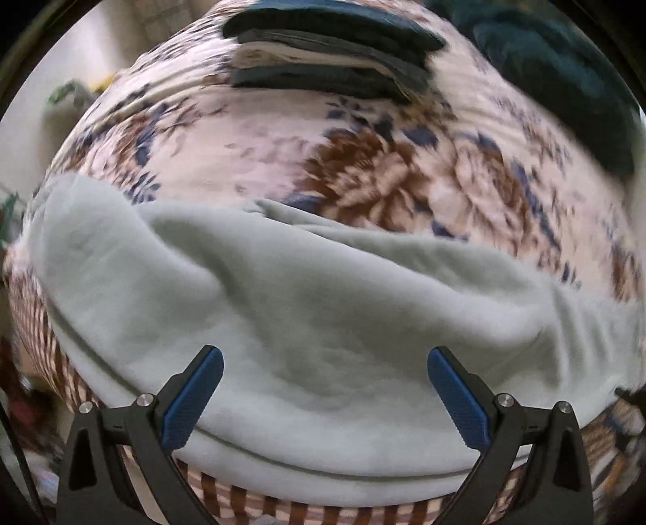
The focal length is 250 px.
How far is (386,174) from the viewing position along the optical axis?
0.248 metres

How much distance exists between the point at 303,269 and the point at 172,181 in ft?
0.696

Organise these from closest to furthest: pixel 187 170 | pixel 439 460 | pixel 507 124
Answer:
pixel 439 460, pixel 187 170, pixel 507 124

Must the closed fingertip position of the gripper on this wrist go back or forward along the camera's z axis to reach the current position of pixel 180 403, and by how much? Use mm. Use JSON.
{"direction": "back", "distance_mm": 65}

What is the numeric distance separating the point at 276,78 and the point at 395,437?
0.444 metres

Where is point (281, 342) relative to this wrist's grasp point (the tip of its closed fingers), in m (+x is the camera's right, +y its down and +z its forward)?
(-0.032, 0.014, 0.035)

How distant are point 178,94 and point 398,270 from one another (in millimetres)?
460

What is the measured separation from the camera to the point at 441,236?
226mm

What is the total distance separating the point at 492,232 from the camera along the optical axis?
0.759 ft

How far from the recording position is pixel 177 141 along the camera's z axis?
260mm

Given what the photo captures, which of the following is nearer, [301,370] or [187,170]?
[301,370]

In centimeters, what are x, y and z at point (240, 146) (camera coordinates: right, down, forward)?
(-10.2, -14.7, 25.2)

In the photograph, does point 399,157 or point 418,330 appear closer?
point 418,330

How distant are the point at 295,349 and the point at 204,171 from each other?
217 mm

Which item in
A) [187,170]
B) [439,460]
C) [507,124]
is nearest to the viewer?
[439,460]

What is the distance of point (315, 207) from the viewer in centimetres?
23.1

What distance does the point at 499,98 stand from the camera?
31.9 centimetres

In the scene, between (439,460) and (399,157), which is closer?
(439,460)

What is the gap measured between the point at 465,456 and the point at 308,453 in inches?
4.98

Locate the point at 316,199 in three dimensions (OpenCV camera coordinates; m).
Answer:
(-0.011, -0.071, 0.234)

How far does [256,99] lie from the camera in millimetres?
275

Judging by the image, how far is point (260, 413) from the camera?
0.149m

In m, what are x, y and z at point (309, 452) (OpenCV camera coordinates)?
(-0.013, 0.127, 0.140)

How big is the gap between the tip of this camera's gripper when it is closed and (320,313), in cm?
3.4

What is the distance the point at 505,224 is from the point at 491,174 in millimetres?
79

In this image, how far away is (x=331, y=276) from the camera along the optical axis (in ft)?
0.515

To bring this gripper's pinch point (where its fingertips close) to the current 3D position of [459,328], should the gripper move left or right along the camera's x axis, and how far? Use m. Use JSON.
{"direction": "right", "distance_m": 0.092}
